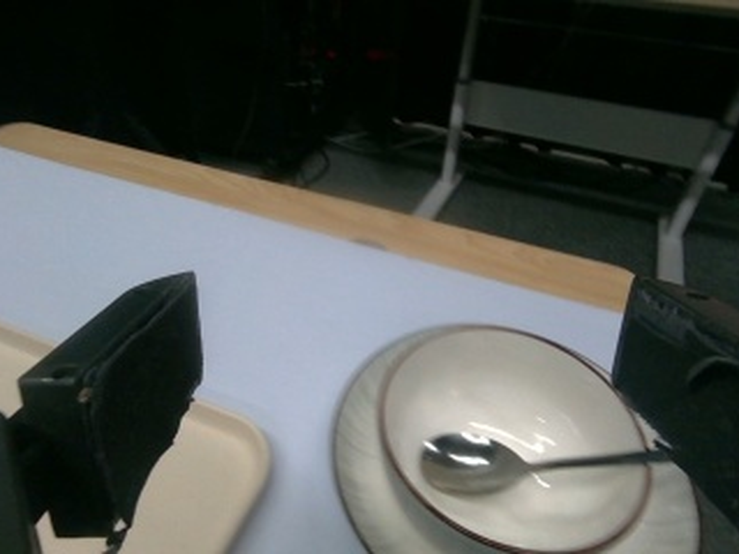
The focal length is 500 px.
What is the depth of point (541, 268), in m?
0.467
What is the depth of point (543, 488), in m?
0.237
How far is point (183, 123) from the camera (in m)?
1.583
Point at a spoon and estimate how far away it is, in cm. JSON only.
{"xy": [472, 467], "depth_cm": 24.2}
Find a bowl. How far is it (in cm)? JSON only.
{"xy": [488, 382], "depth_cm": 26.2}
